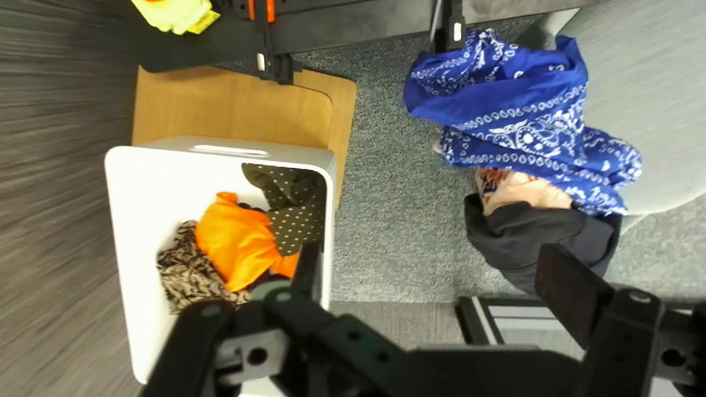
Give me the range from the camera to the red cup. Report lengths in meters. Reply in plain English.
I can't tell, because I don't see any red cup.

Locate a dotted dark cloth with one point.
(295,220)

